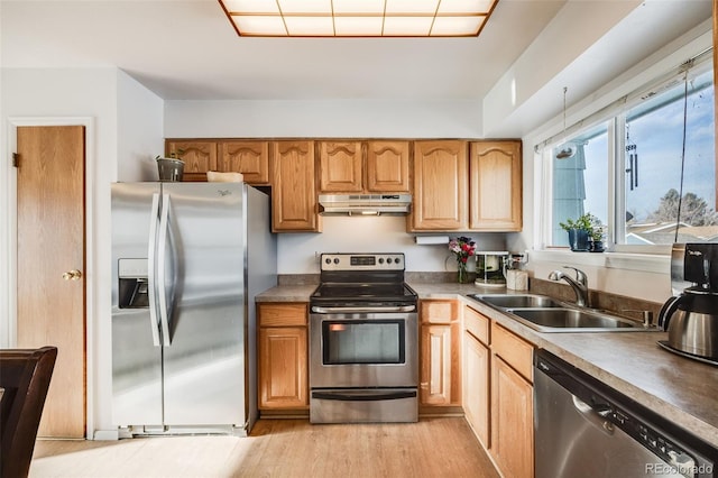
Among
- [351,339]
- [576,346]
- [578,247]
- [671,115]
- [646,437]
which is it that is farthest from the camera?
[351,339]

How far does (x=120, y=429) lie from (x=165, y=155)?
2.02 metres

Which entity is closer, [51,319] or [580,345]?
[580,345]

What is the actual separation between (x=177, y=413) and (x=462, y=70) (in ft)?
9.69

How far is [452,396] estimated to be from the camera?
8.34 feet

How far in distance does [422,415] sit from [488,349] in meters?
0.89

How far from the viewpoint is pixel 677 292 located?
3.85 ft

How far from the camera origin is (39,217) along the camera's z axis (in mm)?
2312

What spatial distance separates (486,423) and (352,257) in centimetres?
159

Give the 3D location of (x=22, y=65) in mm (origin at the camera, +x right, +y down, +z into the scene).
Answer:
(-2208, -1139, 2330)

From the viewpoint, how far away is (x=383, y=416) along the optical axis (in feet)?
8.08

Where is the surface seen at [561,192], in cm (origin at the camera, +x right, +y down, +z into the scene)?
(147, -34, 257)

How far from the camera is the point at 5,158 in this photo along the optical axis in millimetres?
2297

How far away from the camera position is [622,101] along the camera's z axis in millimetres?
1825

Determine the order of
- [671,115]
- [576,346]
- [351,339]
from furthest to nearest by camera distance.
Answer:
[351,339]
[671,115]
[576,346]

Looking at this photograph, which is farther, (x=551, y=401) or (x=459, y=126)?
(x=459, y=126)

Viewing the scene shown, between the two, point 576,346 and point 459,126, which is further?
point 459,126

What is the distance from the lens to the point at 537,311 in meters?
2.06

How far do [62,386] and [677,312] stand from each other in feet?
10.7

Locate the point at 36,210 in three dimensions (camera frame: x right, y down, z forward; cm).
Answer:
(-210, -19, 231)

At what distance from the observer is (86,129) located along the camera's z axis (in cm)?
234

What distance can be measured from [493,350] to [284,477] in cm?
134

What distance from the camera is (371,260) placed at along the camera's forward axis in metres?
3.10
